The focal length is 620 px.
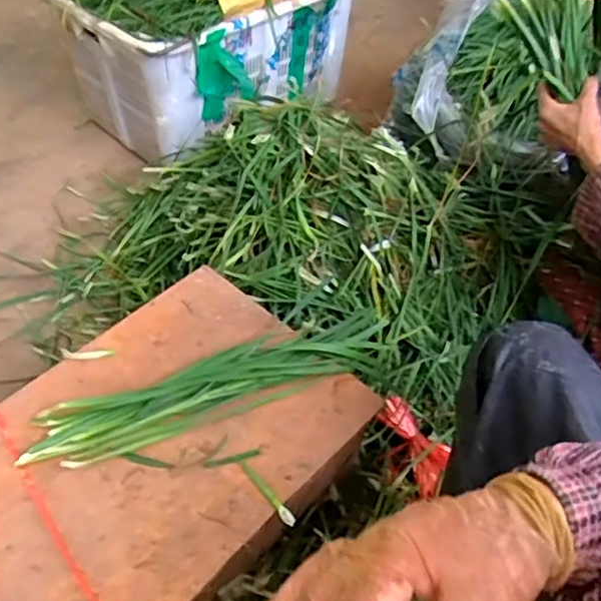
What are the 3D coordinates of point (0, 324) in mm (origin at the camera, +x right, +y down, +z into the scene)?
(-554, 42, 1143)

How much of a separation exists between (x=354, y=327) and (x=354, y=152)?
326 millimetres

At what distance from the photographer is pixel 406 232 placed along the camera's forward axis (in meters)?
1.006

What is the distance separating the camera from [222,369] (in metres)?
0.731

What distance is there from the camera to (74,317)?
3.769 feet

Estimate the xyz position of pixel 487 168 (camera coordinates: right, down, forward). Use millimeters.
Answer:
(368, -260, 1203)

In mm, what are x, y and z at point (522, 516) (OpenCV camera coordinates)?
(114, 110, 326)

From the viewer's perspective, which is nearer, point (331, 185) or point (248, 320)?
point (248, 320)

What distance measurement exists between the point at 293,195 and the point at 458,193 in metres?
0.350

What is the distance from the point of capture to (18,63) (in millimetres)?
1666

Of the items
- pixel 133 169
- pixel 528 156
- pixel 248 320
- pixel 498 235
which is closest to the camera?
pixel 248 320

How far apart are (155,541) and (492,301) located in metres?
0.664

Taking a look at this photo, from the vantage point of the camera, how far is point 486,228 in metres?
1.094

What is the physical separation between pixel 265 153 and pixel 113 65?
0.503 meters

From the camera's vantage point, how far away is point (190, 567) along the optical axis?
2.037 ft

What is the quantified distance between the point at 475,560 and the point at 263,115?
2.922 ft

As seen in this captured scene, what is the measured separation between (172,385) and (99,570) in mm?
200

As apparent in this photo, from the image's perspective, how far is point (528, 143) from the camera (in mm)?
1199

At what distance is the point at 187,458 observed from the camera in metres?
0.692

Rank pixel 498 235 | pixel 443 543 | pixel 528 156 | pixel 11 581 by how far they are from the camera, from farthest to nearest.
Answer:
1. pixel 528 156
2. pixel 498 235
3. pixel 11 581
4. pixel 443 543

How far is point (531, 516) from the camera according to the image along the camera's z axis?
0.326m

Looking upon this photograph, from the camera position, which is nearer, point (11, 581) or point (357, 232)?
point (11, 581)

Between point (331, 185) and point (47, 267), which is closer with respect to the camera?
point (331, 185)
